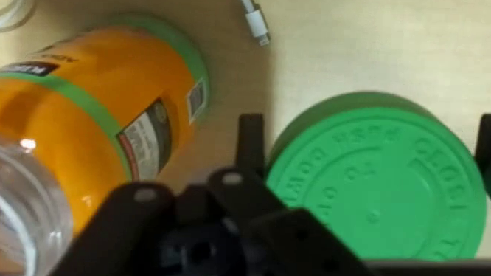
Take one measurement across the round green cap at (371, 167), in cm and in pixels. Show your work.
Real span ≈ 6.9 cm
Edge pixels: (299, 115), (479, 245)
Span in pixels = √((479 − 299)² + (245 − 115)²) = 222 px
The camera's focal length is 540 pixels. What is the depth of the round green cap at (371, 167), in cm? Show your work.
Depth = focal length × real span / span in pixels = 540 × 6.9 / 222 = 16.8 cm
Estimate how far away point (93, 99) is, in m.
0.224
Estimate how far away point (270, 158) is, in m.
0.171
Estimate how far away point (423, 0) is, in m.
0.311
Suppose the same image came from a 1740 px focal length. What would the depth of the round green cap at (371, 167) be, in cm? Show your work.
Depth = focal length × real span / span in pixels = 1740 × 6.9 / 222 = 54.1 cm
